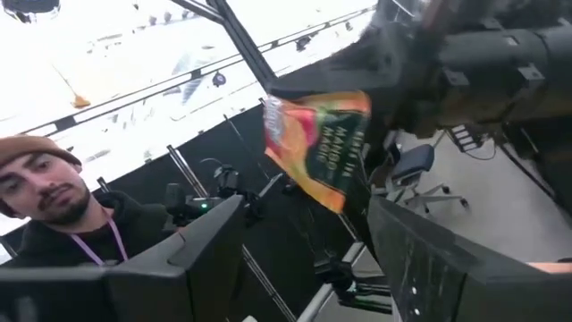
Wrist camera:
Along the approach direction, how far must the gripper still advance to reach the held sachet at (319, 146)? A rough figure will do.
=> The axial distance from the jaws to the held sachet at (319, 146) is 2 in.
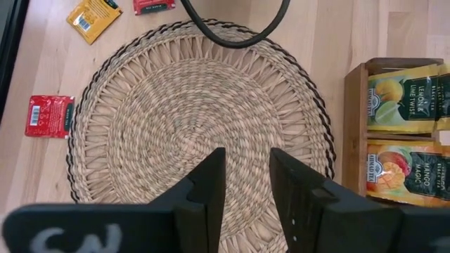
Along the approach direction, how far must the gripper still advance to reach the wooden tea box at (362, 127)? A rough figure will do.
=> The axial distance from the jaws to the wooden tea box at (362, 127) is 5 in.
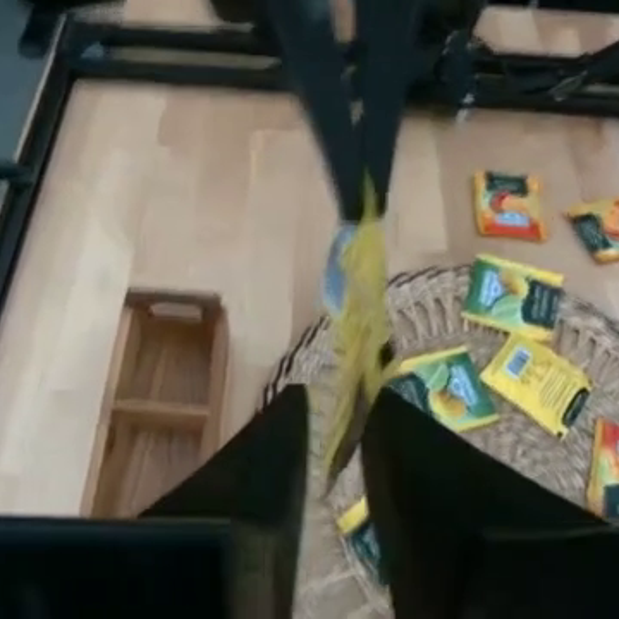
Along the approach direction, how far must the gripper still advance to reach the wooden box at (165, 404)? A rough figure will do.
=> The axial distance from the jaws to the wooden box at (165, 404) is 11 in.
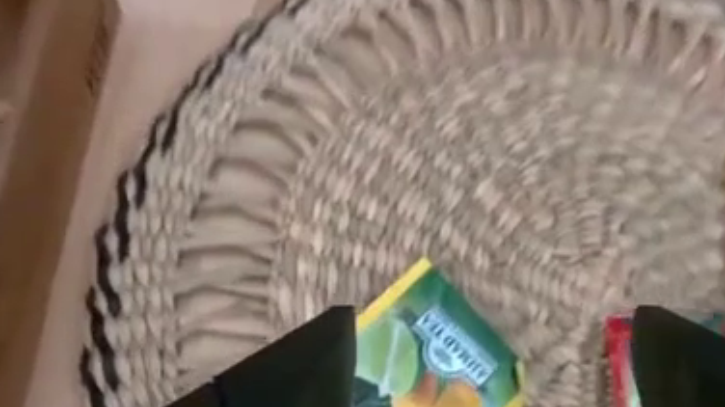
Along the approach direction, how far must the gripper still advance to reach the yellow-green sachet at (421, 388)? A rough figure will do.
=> The axial distance from the jaws to the yellow-green sachet at (421, 388) is 4 in.
